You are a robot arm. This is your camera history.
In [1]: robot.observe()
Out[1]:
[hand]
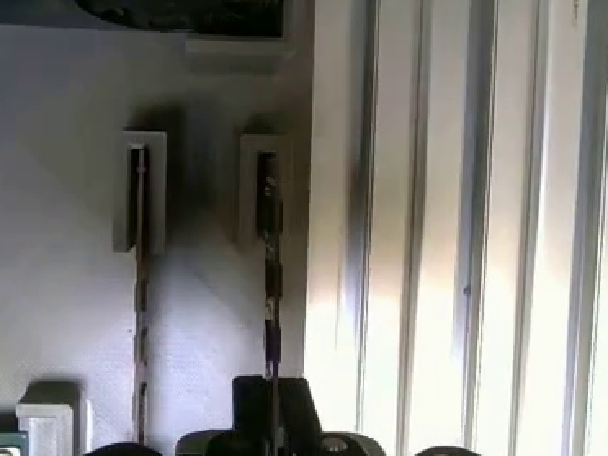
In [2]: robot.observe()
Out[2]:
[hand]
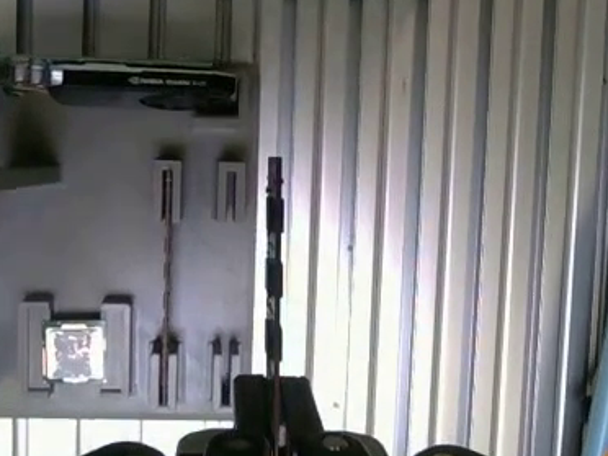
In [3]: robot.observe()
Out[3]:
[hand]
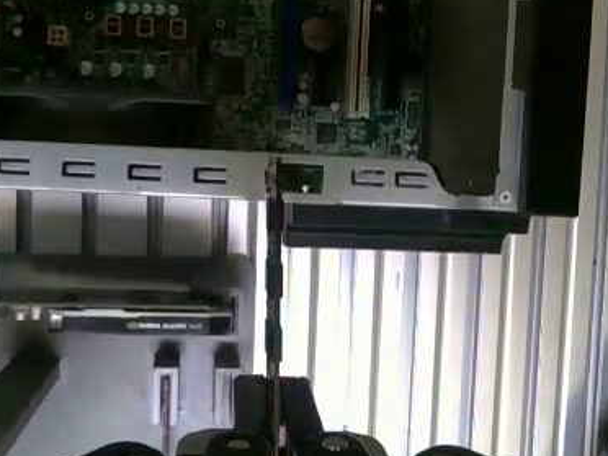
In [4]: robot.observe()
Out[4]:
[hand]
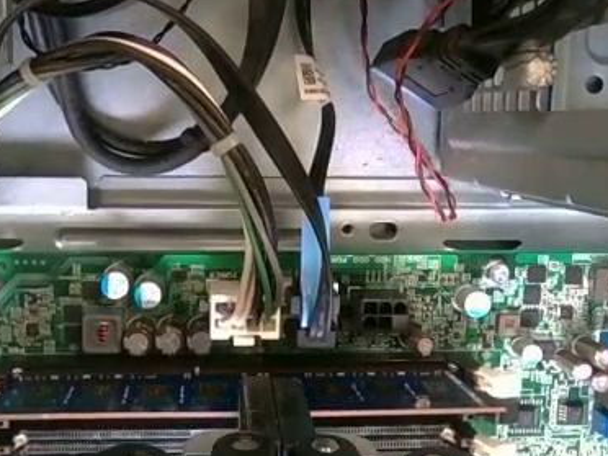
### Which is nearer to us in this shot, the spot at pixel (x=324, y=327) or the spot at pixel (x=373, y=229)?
the spot at pixel (x=324, y=327)

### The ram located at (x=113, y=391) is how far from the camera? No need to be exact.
171 millimeters

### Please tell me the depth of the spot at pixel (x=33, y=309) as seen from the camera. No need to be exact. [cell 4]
184 millimeters

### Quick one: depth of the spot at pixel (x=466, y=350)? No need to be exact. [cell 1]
227 millimeters

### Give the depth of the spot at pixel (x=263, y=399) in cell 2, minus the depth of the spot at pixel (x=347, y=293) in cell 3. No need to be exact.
-253 millimeters

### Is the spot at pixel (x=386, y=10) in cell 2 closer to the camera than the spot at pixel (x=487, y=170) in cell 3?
no

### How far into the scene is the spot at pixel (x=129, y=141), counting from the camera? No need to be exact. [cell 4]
191 millimeters

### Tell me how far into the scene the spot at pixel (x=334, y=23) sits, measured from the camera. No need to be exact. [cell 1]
207 millimeters

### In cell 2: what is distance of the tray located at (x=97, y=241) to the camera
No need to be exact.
370 millimeters

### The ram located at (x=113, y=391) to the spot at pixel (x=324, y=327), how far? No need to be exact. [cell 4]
59 millimeters

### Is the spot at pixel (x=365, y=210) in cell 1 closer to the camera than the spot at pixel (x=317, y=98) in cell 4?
no

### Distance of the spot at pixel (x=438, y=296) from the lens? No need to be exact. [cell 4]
205 millimeters

